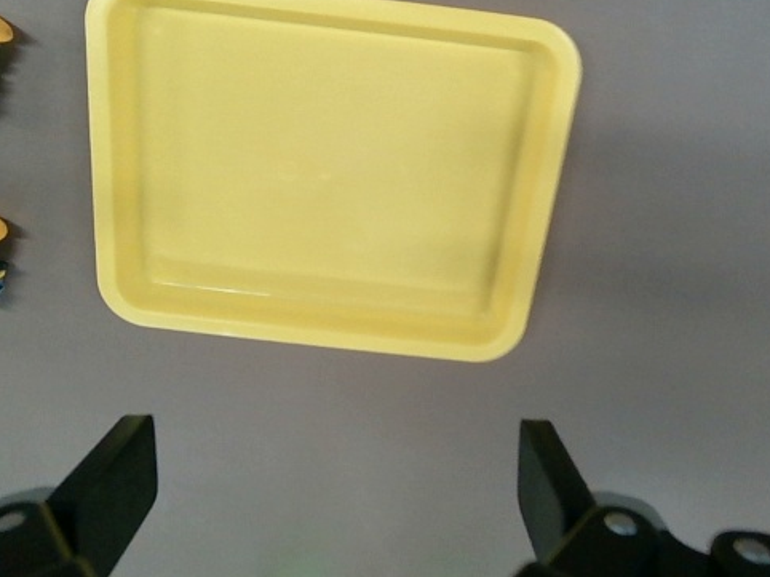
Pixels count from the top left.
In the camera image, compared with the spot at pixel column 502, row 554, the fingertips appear higher.
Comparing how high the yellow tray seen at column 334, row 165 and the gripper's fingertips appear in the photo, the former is higher.
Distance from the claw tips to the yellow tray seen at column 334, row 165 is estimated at 32.1 centimeters.
